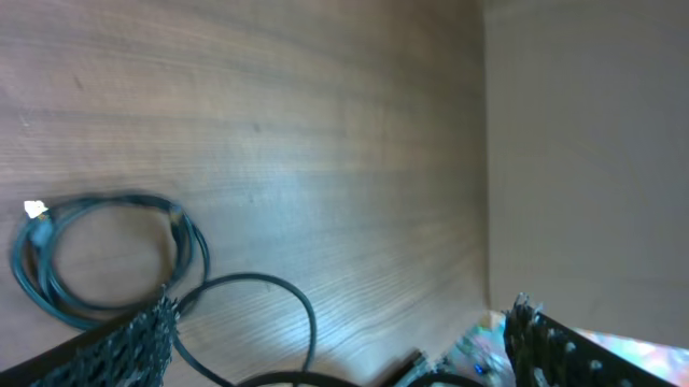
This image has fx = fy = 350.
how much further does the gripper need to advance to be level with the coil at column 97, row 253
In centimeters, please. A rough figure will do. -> 15 centimetres.
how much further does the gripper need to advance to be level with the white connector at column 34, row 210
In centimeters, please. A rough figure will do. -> 14 centimetres.
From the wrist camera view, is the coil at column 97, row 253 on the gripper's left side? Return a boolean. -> True
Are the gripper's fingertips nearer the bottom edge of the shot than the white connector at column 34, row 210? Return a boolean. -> True.
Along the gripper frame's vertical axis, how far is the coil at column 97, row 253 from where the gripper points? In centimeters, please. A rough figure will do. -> Down 9 centimetres.
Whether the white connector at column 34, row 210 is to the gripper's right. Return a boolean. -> False
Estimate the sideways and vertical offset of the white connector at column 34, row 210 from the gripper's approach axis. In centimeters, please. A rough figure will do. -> Left 21 centimetres / down 4 centimetres.
